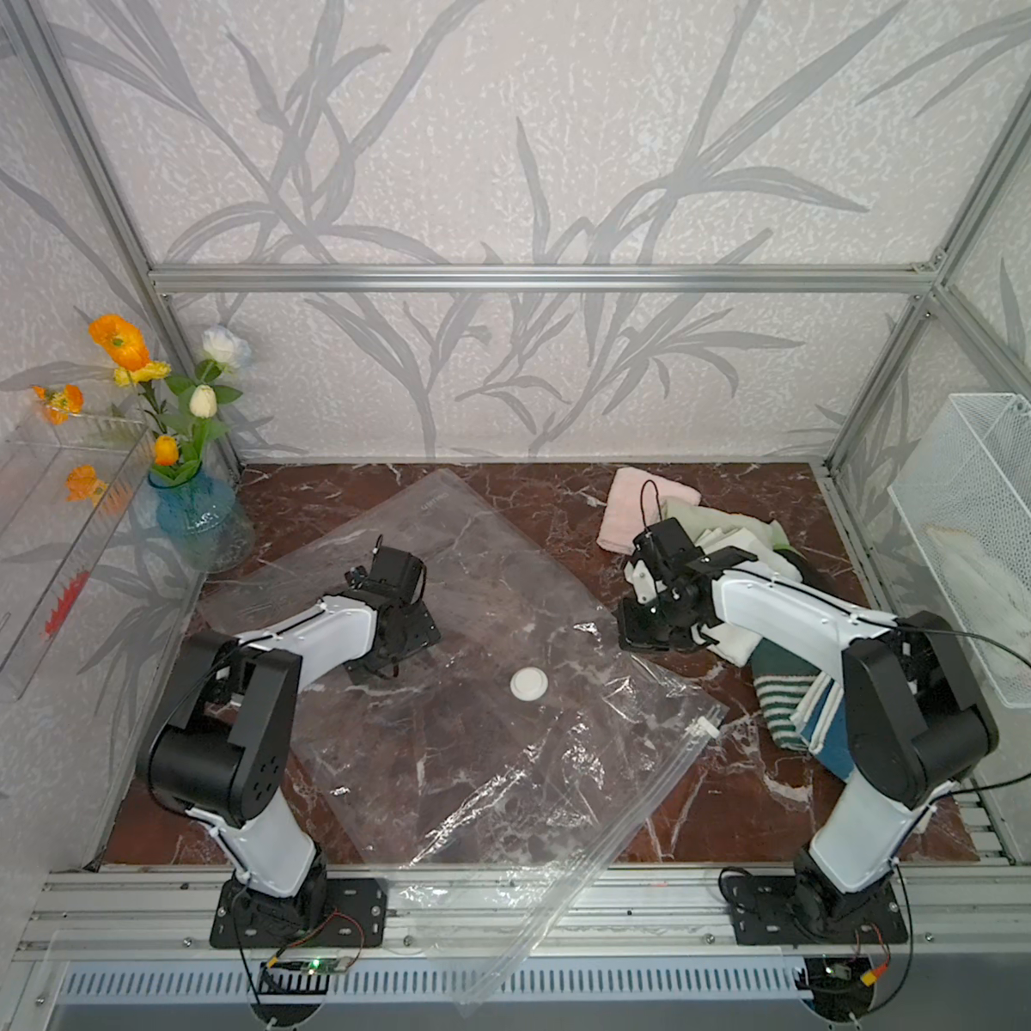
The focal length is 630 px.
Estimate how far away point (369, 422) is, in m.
1.211
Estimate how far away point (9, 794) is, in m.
0.728
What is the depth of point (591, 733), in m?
0.862
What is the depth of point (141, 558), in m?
0.987
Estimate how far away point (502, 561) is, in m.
1.086
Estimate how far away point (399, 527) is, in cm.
113.8
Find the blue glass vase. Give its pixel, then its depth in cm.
(199, 517), 98.8 cm
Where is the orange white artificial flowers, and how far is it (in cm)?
(186, 405), 91.1 cm
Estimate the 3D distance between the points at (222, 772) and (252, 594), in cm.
65.8
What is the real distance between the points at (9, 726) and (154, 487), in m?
0.360
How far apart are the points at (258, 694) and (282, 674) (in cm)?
2.3
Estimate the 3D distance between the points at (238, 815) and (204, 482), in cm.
63.4
